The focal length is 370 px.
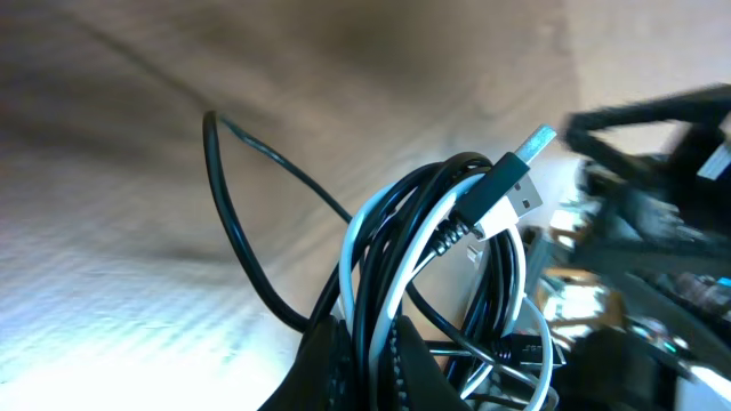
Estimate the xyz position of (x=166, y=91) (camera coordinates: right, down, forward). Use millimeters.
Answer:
(-101, -57, 184)

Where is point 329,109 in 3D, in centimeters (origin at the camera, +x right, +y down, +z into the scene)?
(-2.7, -6.9, 26.2)

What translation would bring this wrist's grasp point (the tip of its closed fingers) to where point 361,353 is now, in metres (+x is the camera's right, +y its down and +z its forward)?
(-0.001, 0.000, -0.011)

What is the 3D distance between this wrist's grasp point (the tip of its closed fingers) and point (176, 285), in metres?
0.136

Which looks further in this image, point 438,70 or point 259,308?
point 438,70

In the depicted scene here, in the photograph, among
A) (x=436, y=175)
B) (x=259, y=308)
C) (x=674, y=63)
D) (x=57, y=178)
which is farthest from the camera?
(x=674, y=63)

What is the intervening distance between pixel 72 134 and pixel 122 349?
10.0 centimetres

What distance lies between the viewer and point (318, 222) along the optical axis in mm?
257

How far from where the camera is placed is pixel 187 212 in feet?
0.633

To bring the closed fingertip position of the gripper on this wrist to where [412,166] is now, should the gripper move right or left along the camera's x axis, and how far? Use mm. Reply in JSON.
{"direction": "right", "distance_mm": 41}

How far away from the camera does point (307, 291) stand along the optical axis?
0.251 m

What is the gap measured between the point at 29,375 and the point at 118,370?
3.1 cm

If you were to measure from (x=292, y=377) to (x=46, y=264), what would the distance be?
5.84 inches

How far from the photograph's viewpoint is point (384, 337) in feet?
0.277

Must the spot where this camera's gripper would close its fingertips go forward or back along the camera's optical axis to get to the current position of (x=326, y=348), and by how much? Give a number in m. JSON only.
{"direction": "back", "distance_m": 0.021}

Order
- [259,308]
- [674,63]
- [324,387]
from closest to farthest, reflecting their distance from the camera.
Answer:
[324,387], [259,308], [674,63]

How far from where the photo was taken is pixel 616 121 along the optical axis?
0.197 metres

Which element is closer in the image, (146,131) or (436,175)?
(436,175)

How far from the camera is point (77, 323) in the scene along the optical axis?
159 millimetres

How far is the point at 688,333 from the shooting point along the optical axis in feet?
0.463

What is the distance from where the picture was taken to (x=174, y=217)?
0.616ft

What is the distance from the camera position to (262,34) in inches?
8.75

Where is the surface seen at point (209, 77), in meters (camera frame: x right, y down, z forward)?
(-0.086, -0.070, 0.200)

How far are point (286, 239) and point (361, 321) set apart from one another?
0.160m

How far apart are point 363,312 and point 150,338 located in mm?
147

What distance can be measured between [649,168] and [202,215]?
9.70 inches

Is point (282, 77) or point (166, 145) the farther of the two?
point (282, 77)
